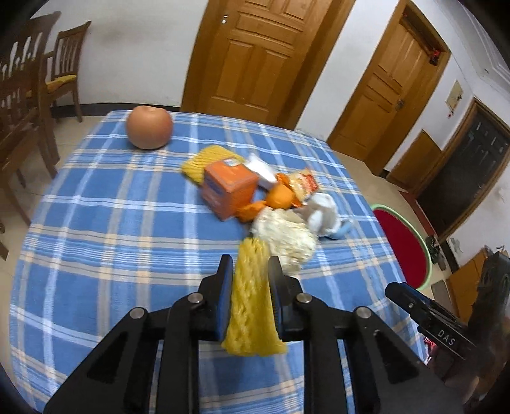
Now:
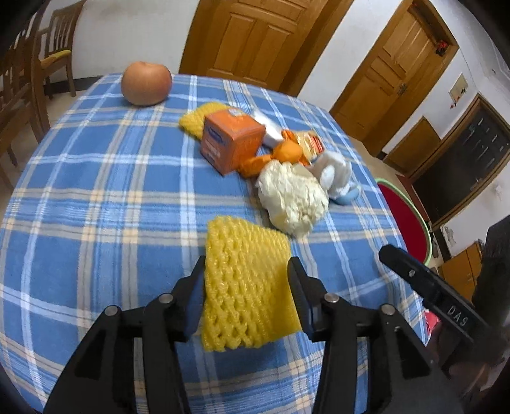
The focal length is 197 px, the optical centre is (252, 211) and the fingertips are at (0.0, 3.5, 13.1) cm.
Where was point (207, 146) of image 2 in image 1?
[207, 194]
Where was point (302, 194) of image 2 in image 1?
[290, 241]
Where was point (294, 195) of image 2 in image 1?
[283, 242]
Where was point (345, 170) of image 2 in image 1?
[332, 214]
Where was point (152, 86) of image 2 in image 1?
[155, 132]
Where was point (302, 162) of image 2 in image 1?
[295, 204]
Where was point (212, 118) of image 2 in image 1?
[210, 169]
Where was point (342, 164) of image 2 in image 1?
[329, 208]
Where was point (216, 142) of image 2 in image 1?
[214, 192]
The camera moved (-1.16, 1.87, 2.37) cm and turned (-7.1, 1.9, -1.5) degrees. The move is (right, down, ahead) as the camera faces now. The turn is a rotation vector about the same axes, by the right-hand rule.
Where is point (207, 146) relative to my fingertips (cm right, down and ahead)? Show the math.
In image 1: (207, 194)
Lens distortion: too large to triangulate
Estimated depth ≈ 18.4 cm
Right of the camera ≈ -4.5 cm
Down from the camera ≈ -6.4 cm
Offset = (right, down, depth) - fingertips = (-4.5, -6.4, 18.4) - (0.0, 3.5, 13.1) = (-4.5, -9.9, 5.3) cm
Would the fingertips close on that exact spot? no
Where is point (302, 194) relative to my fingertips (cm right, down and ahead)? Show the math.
In image 1: (290, 241)
Lens distortion: small
Corrected for the turn = (290, 241) rotated by (7.1, -1.9, 1.5) degrees = (282, 217)
Parallax in y = 217 - 194 = 23 px
Pixels from centre = 217 - 211 = 6 px
Depth = (focal length · move down - pixels from centre · move ahead) / parallax = (197 · 1.87 - 6 · 2.37) / 23 = (368.39 - 14.22) / 23 = 354.17 / 23 = 15.4 cm
Right of the camera = (x - centre x) · depth / focal length = (302 - 252) · 15.4 / 197 = 3.9 cm
Down from the camera = (y - centre y) · depth / focal length = (194 - 211) · 15.4 / 197 = -1.3 cm
Offset = (right, down, depth) - fingertips = (3.9, -1.3, 15.4) - (0.0, 3.5, 13.1) = (3.9, -4.8, 2.3) cm
Would the fingertips close on that exact spot? no
